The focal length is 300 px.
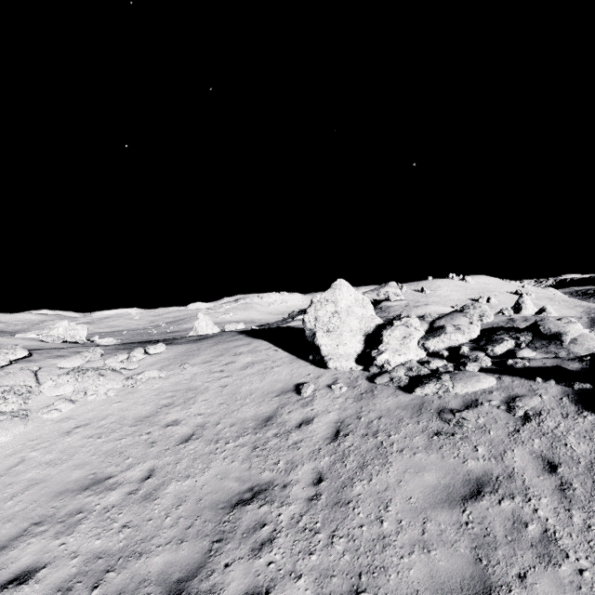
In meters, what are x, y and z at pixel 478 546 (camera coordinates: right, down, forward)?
(2.59, 3.57, 4.27)

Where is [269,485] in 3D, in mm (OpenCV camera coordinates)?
(-591, 3923, 6199)

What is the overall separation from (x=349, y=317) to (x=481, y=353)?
4.80 metres

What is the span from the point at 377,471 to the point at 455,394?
3.21m

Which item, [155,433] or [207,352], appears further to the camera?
[207,352]

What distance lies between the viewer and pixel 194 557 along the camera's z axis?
4965mm

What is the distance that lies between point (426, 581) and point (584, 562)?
6.53ft

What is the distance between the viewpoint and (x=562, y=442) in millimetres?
5578

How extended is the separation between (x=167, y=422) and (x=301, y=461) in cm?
478

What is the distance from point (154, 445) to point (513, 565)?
7.99m

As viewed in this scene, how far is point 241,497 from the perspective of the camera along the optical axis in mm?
6023

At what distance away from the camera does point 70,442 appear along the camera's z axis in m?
8.70

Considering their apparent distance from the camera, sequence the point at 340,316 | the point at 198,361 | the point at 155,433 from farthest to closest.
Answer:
the point at 198,361 → the point at 340,316 → the point at 155,433

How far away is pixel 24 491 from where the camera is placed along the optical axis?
23.1 ft

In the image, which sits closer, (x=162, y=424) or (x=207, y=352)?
(x=162, y=424)

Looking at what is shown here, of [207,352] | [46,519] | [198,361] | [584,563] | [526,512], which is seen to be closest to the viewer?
[584,563]

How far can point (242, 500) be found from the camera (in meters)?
5.95

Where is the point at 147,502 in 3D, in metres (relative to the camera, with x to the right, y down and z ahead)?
(-3.20, 4.37, 6.34)

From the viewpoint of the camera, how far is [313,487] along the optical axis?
5.95 metres

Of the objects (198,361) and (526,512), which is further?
(198,361)

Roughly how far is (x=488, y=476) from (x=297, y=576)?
11.9 feet

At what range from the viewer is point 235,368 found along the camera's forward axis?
12438 mm

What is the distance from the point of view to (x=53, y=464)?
7871 mm
